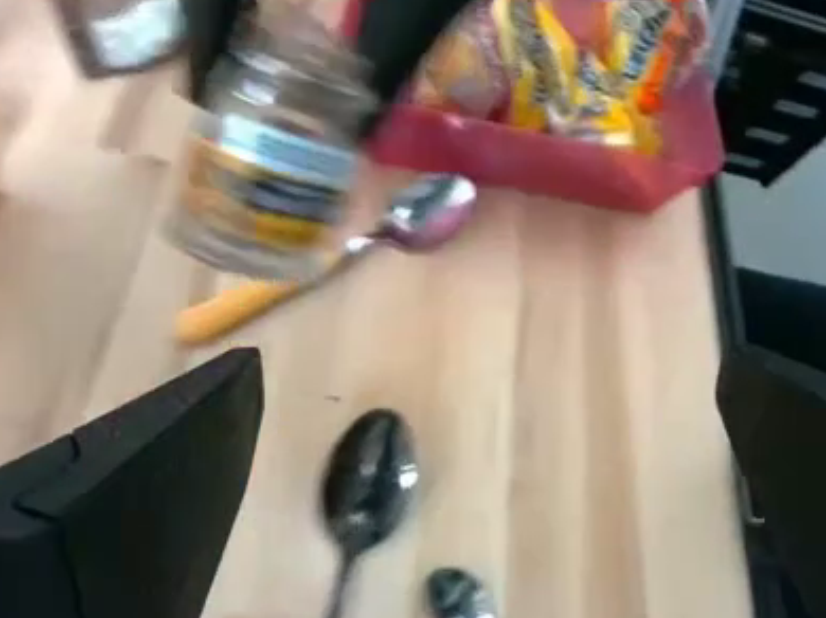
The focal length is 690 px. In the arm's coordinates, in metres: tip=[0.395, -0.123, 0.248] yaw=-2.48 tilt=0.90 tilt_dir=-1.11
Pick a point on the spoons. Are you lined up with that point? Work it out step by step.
Spoons: pixel (367, 477)
Spot straight below the gripper: (318, 560)
Offset right in the picture ≈ 0.018 m
Offset up in the picture ≈ 0.035 m
Picture right, in the arm's axes = (cos(yaw), sin(yaw)) = (cos(-2.48), sin(-2.48)) = (-0.789, -0.614)
Picture up, in the arm's axes = (-sin(yaw), cos(yaw)) = (0.614, -0.789)
Move = offset right · picture right + offset up · picture up = 0.018 · (-0.789, -0.614) + 0.035 · (0.614, -0.789) = (0.007, -0.039) m
Goal = tip + move = (0.395, -0.123) + (0.007, -0.039) = (0.402, -0.162) m
Length of the move = √(0.007² + (-0.039)²) = 0.040 m
Lined up (within 0.02 m)? 0.040 ≥ 0.02, so no
